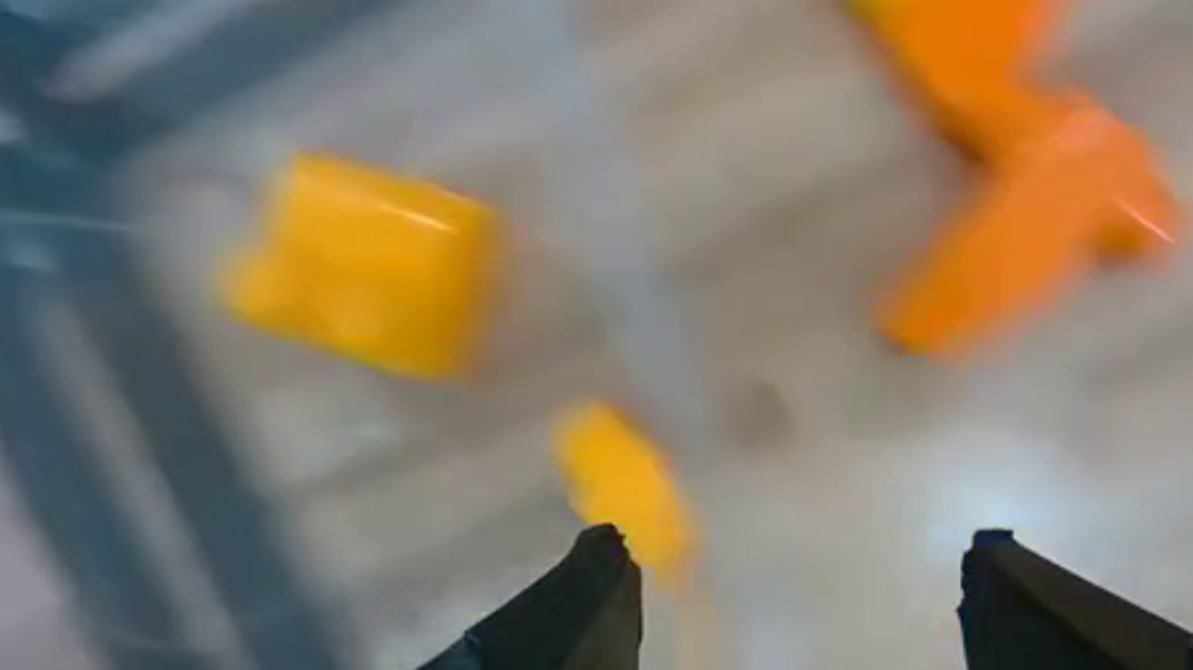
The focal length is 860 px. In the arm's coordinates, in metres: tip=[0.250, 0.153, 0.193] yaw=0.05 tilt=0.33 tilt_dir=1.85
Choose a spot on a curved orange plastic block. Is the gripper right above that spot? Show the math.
Curved orange plastic block: at (1078, 193)
Going straight down, the gripper lands at: (799, 452)
Gap right in the image ≈ 0.086 m
Gap up in the image ≈ 0.084 m
Image right, in the arm's axes = (cos(yaw), sin(yaw)) = (cos(0.05), sin(0.05)) = (0.999, 0.050)
Image up, in the arm's axes = (-sin(yaw), cos(yaw)) = (-0.050, 0.999)
Move = gap right * image right + gap up * image up = 0.086 * (0.999, 0.050) + 0.084 * (-0.050, 0.999) = (0.082, 0.088) m
Goal = tip + move = (0.250, 0.153) + (0.082, 0.088) = (0.332, 0.241) m
Distance to move = sqrt(0.082^2 + 0.088^2) = 0.120 m
Lined up (within 0.02 m)? 0.120 >= 0.02, so no
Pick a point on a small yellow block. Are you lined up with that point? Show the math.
Small yellow block: at (362, 280)
Going straight down, the gripper lands at: (799, 452)
Gap right in the image ≈ -0.138 m
Gap up in the image ≈ 0.058 m
Image right, in the arm's axes = (cos(yaw), sin(yaw)) = (cos(0.05), sin(0.05)) = (0.999, 0.050)
Image up, in the arm's axes = (-sin(yaw), cos(yaw)) = (-0.050, 0.999)
Move = gap right * image right + gap up * image up = -0.138 * (0.999, 0.050) + 0.058 * (-0.050, 0.999) = (-0.141, 0.051) m
Goal = tip + move = (0.250, 0.153) + (-0.141, 0.051) = (0.109, 0.204) m
Distance to move = sqrt((-0.141)^2 + 0.051^2) = 0.150 m
Lined up (within 0.02 m)? 0.150 >= 0.02, so no
